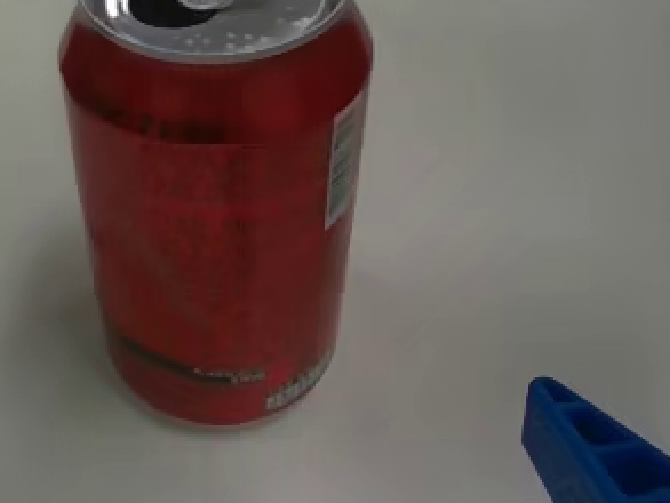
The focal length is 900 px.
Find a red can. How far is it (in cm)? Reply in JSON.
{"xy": [218, 104], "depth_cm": 16.7}
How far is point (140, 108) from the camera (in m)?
0.170
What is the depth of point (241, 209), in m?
0.181
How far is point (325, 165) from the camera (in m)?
0.183
